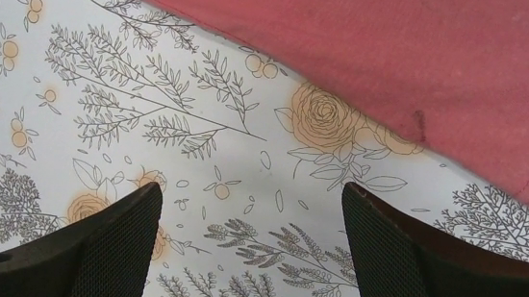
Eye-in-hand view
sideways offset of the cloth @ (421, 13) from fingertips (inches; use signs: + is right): +3.2
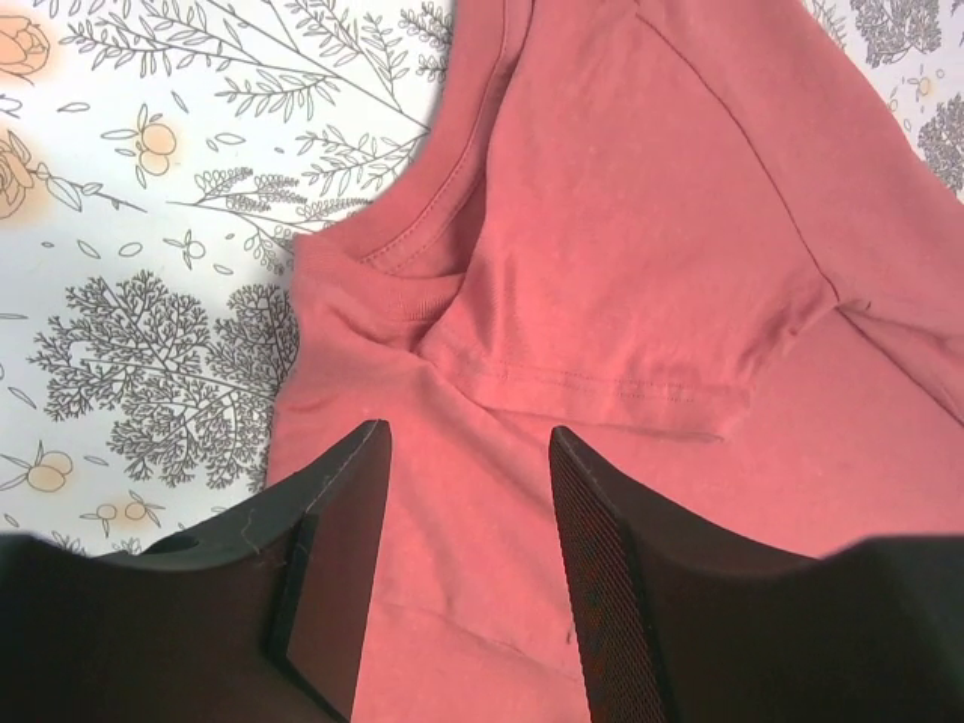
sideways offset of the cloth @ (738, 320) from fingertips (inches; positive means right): +5.3
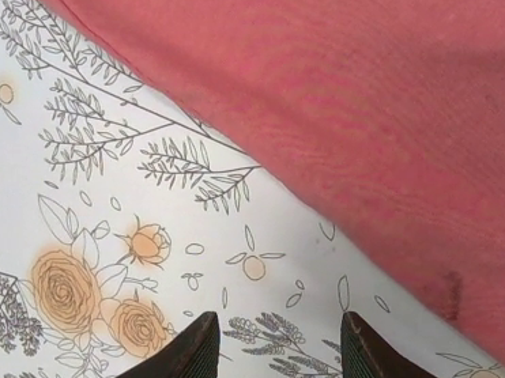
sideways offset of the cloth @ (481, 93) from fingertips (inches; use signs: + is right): +2.3
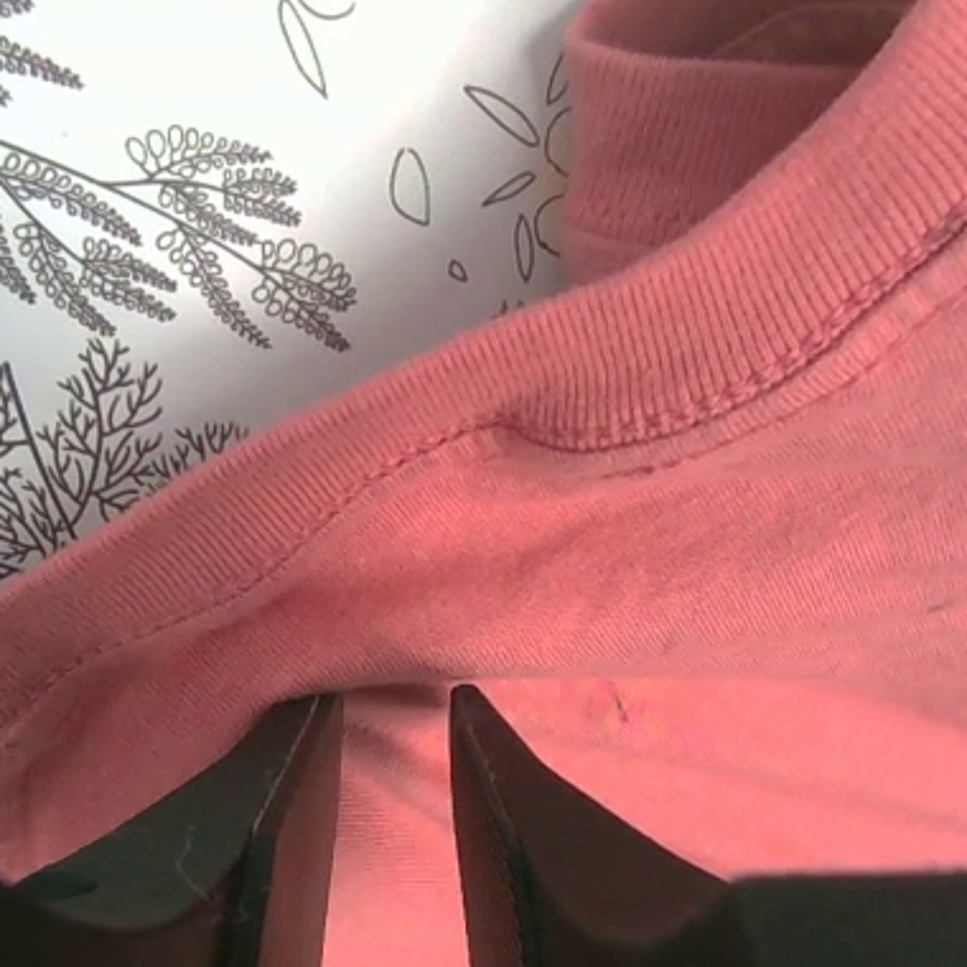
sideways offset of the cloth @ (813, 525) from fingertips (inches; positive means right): +2.3
